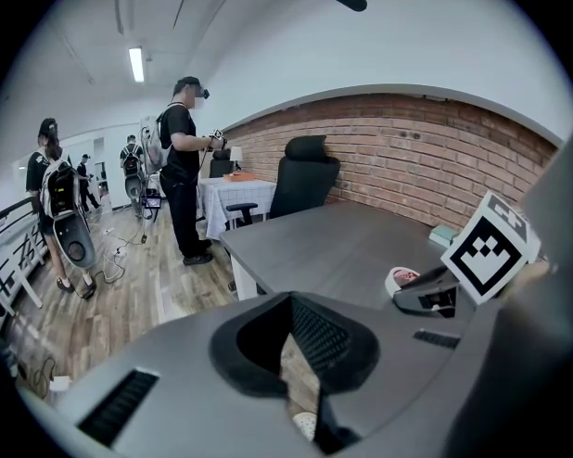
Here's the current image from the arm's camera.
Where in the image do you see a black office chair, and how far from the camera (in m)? (x=303, y=179), 0.884 m
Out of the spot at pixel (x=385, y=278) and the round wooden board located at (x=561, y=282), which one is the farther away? not in this picture
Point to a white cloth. (x=234, y=195)
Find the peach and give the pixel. not in frame
